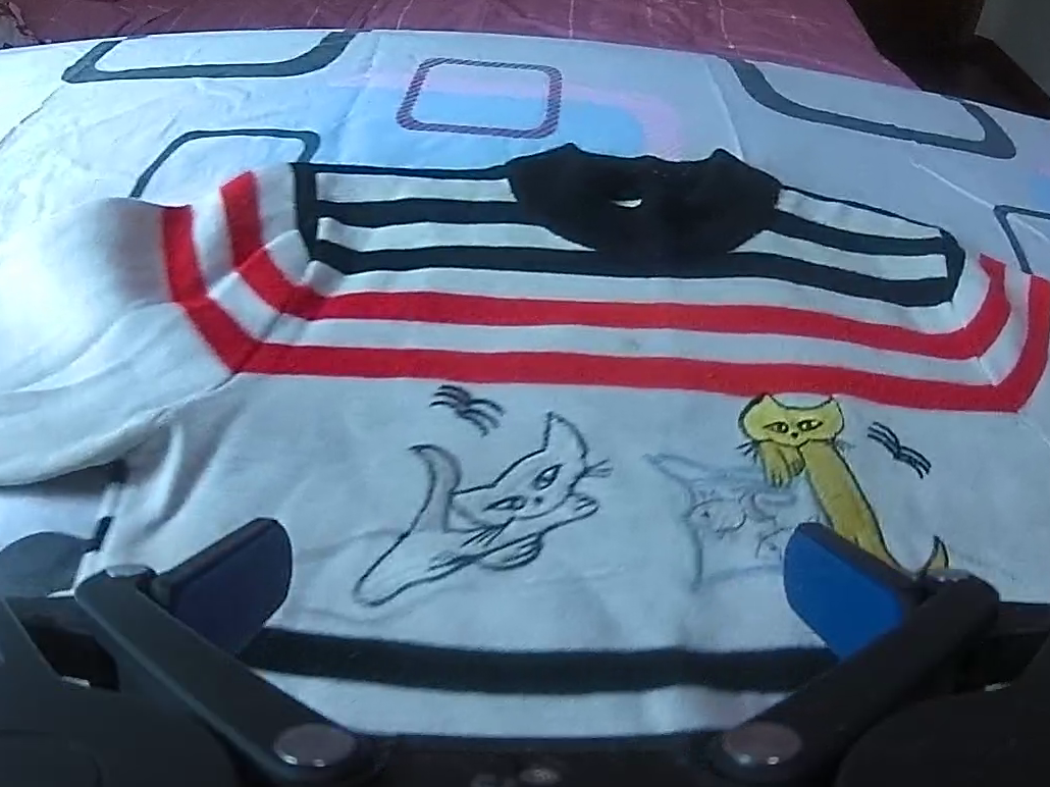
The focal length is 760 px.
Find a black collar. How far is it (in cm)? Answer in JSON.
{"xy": [647, 209], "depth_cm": 41.8}
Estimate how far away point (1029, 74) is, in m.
2.786
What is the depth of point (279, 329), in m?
0.336
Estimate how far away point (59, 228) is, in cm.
34.5
